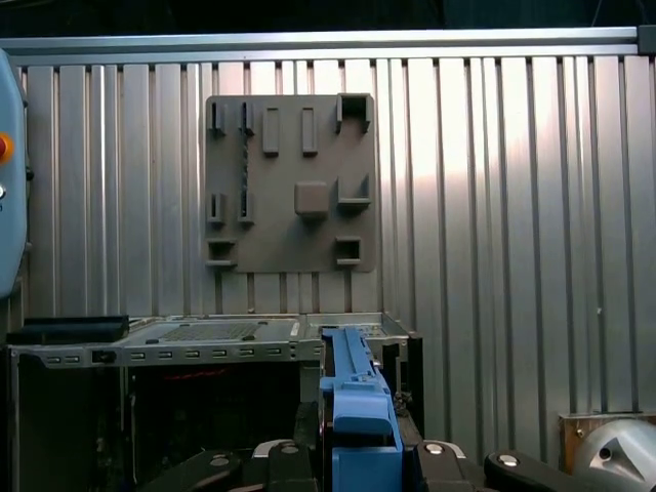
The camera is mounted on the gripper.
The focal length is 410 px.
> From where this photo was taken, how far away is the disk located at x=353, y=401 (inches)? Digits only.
5.0
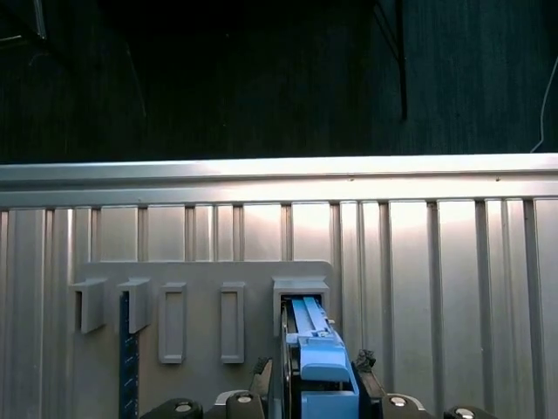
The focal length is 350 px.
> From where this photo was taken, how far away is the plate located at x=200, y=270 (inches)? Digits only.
10.7
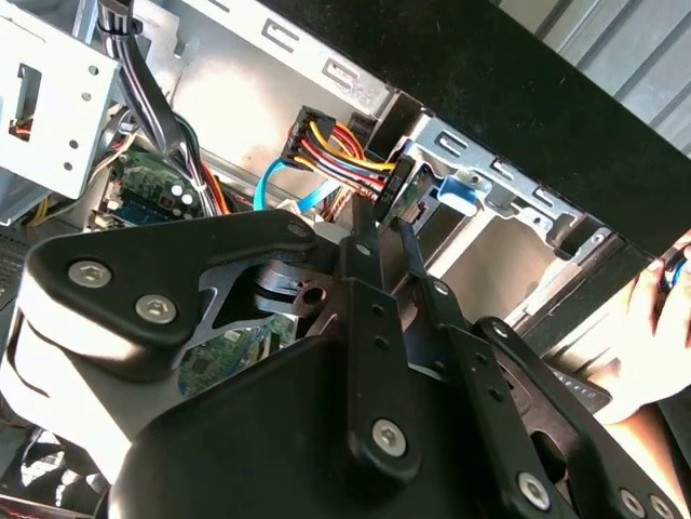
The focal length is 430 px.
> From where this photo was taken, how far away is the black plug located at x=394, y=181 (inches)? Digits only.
5.8
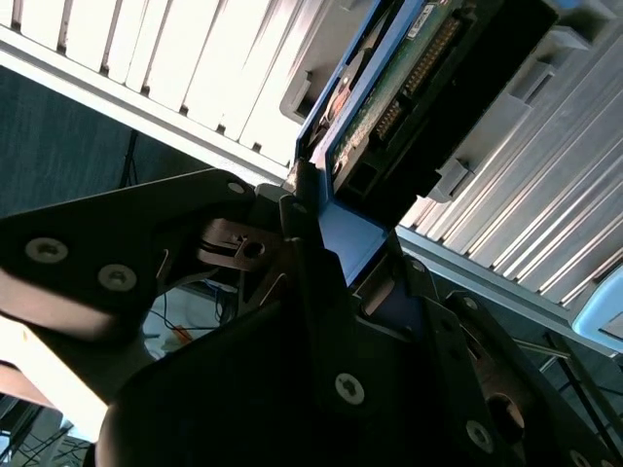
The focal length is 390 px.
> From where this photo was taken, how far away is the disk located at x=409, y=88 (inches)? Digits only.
4.3
